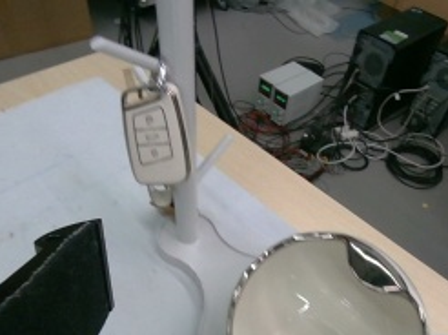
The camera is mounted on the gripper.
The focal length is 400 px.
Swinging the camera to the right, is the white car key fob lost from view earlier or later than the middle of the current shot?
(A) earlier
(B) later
A
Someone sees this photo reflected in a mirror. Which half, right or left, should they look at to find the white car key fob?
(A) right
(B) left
A
